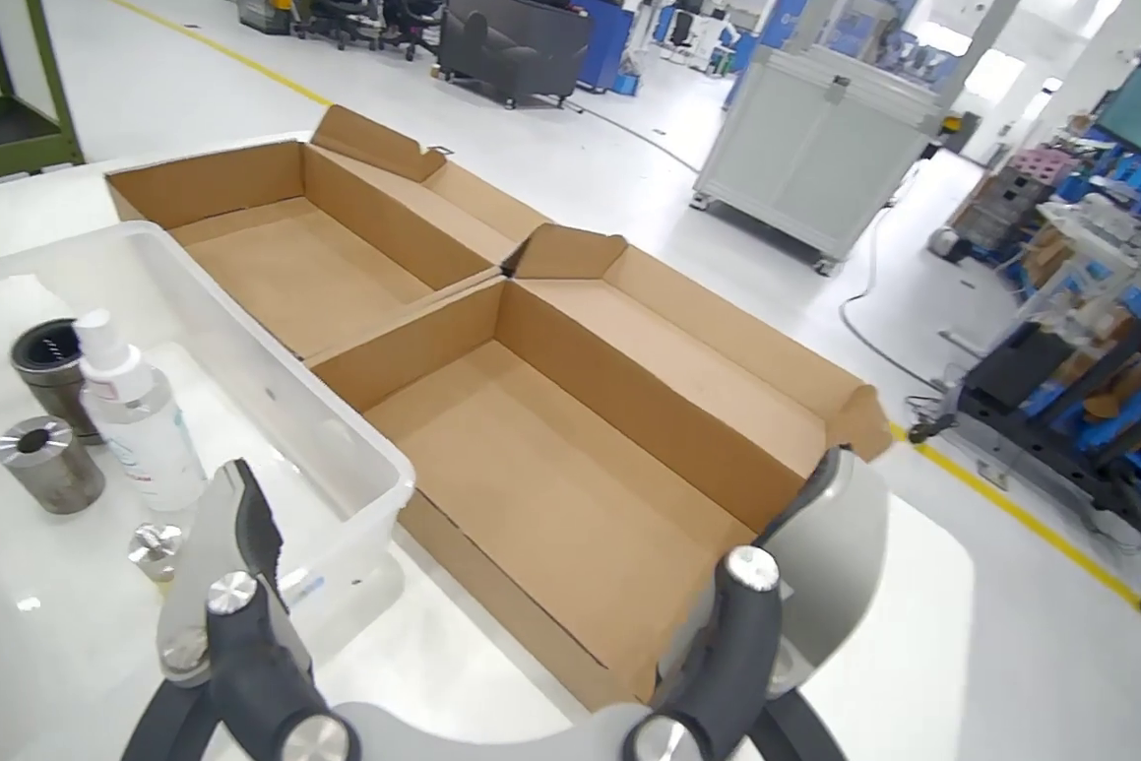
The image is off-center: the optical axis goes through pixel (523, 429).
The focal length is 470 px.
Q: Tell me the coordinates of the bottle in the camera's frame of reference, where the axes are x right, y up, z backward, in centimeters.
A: (-19.2, 1.7, -22.8)
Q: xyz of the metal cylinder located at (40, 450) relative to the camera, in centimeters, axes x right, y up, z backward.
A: (-26.9, -1.1, -25.4)
